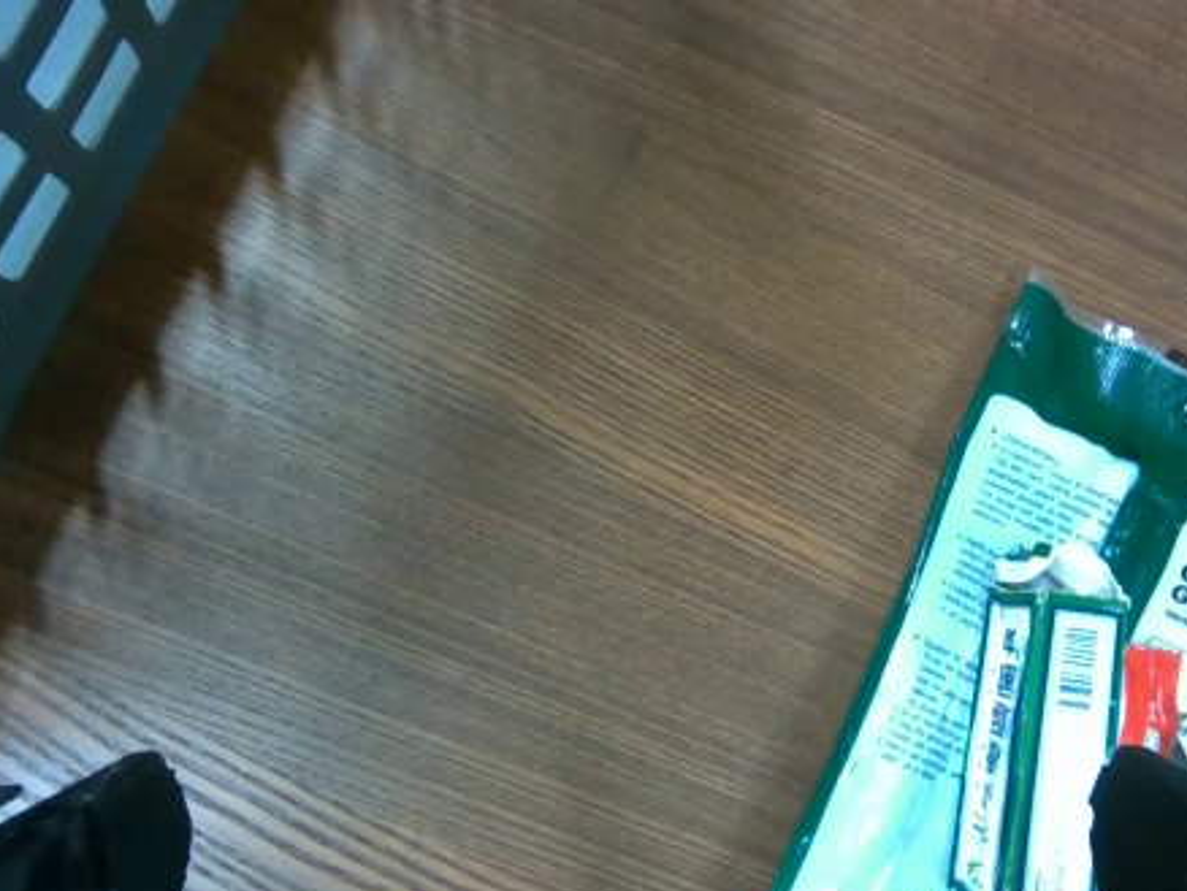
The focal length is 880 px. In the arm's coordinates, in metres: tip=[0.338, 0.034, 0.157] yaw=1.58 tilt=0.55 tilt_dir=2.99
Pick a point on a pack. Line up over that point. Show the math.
Pack: at (1126, 459)
Spot straight below the gripper: (586, 651)
Gap right in the image ≈ 0.169 m
Gap up in the image ≈ 0.060 m
Image right, in the arm's axes = (cos(yaw), sin(yaw)) = (cos(1.58), sin(1.58)) = (-0.009, 1.000)
Image up, in the arm's axes = (-sin(yaw), cos(yaw)) = (-1.000, -0.009)
Move = gap right × image right + gap up × image up = 0.169 × (-0.009, 1.000) + 0.060 × (-1.000, -0.009) = (-0.062, 0.168) m
Target = tip + move = (0.338, 0.034) + (-0.062, 0.168) = (0.276, 0.202) m
Length of the move = √((-0.062)² + 0.168²) = 0.179 m
Lined up before moving (within 0.02 m)? 0.179 ≥ 0.02, so no
